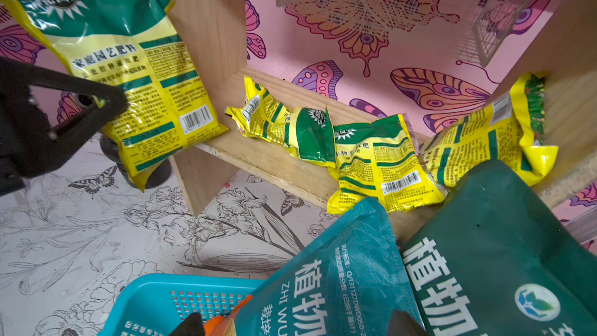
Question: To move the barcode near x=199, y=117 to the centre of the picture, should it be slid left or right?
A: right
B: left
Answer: A

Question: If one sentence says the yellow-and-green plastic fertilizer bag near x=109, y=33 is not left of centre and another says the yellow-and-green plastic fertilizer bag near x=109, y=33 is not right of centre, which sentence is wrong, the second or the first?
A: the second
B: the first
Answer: B

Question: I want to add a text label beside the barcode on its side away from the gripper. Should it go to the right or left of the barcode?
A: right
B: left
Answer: B

